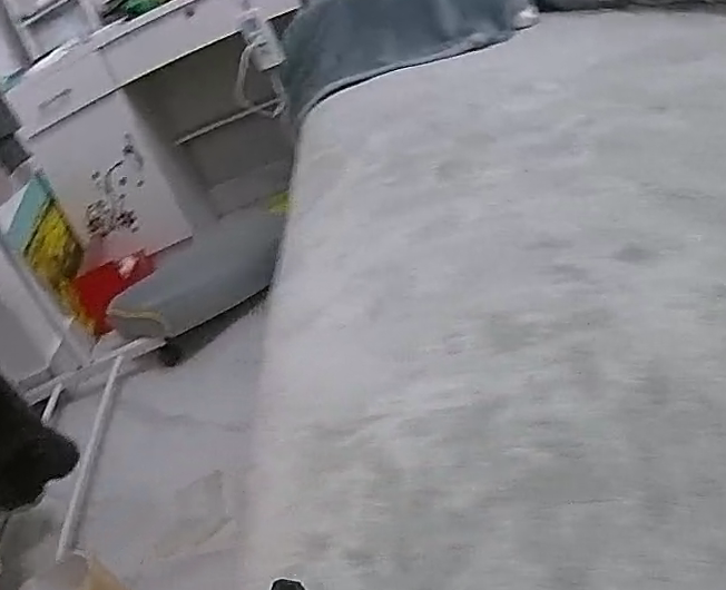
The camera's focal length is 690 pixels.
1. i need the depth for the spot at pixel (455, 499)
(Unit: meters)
0.25 m
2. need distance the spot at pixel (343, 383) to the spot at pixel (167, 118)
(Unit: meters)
1.67 m
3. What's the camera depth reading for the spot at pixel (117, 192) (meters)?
1.68 m
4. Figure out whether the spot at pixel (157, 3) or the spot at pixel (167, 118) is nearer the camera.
the spot at pixel (157, 3)
